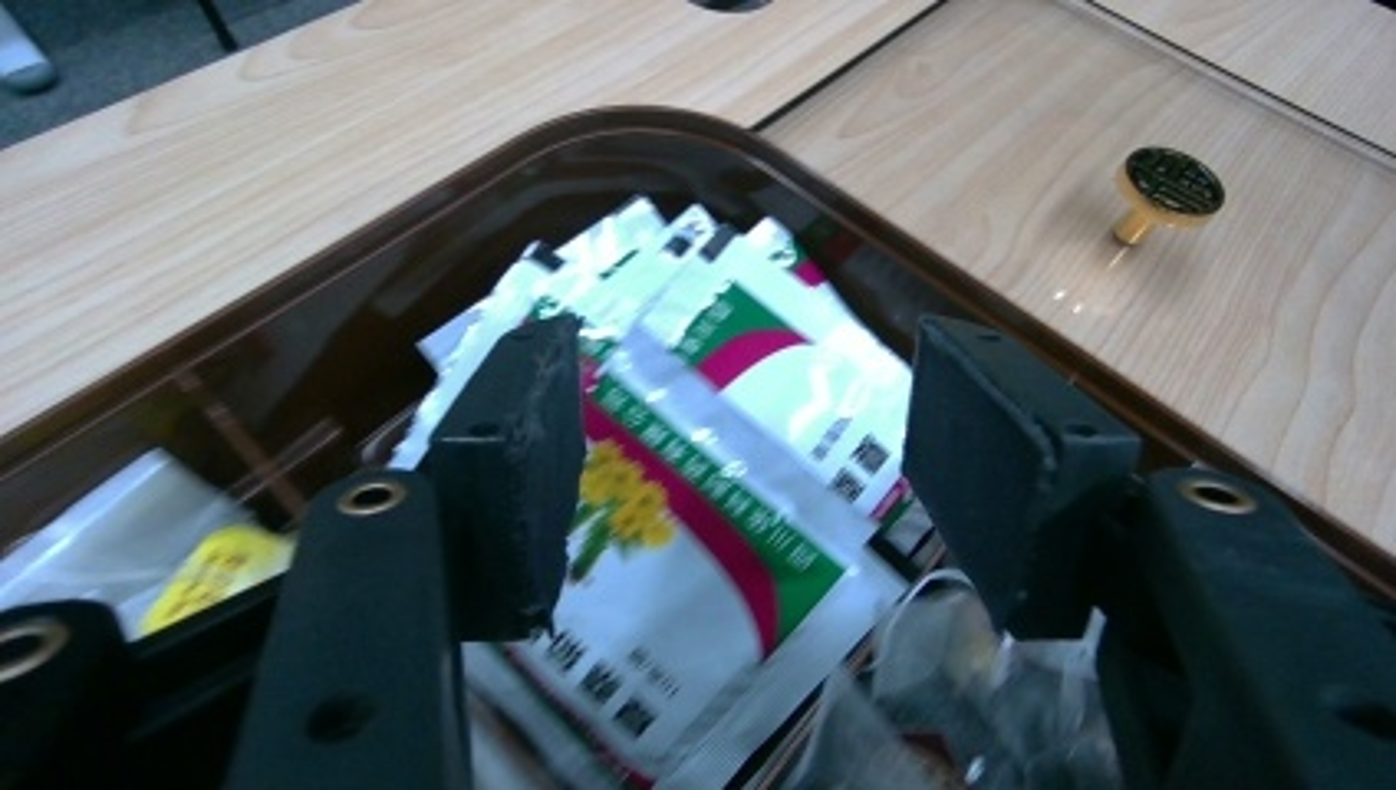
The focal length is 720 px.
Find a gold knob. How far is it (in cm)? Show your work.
Location: (1170, 185)
Edge pixels: (1124, 195), (1223, 195)
Apparent size = 1223 − 1124 = 99 px
Actual size ≈ 3.2 cm
Depth = focal length × actual size / apparent size = 720 × 3.2 / 99 = 23.3 cm
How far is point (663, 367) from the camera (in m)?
0.149
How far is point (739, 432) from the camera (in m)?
0.139
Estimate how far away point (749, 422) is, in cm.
14.3
